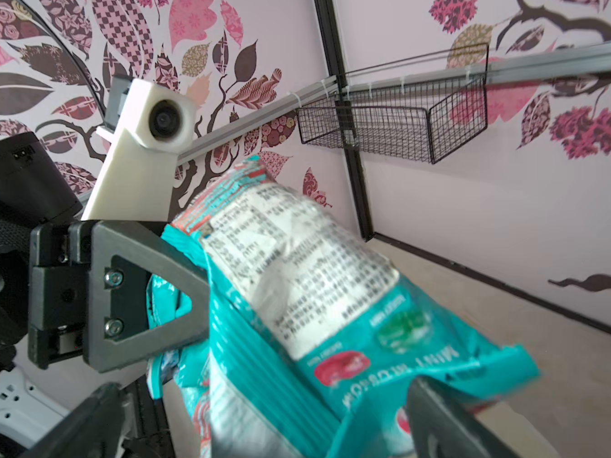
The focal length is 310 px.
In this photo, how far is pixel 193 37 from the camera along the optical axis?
24.01 inches

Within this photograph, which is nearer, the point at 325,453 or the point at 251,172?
the point at 325,453

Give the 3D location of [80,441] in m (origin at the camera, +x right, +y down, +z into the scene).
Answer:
(-0.055, 0.048, 0.068)

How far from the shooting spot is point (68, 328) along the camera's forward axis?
0.141 metres

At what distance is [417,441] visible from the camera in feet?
0.325

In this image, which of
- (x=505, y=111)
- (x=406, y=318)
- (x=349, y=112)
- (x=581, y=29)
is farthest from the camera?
(x=349, y=112)

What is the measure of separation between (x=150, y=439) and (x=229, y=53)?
0.780m

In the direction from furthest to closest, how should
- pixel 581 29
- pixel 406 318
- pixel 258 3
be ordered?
pixel 258 3 > pixel 581 29 > pixel 406 318

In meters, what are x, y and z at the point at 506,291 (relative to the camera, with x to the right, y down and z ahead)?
(0.422, 0.124, 0.724)

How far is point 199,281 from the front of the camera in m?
0.114

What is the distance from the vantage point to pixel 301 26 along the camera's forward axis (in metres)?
0.740

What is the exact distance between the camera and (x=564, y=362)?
0.562 meters

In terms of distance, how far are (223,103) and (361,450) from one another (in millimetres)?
704

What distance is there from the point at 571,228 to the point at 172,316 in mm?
702

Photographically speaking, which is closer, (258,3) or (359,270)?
(359,270)

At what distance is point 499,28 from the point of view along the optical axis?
53.5 centimetres

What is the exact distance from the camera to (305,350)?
0.309 ft

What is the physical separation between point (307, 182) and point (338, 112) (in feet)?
0.635

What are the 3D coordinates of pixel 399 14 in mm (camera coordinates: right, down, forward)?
(185, -407, 638)

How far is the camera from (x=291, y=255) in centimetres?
9.8

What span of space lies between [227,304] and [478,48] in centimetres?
65.5

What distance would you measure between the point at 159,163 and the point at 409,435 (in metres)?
0.165
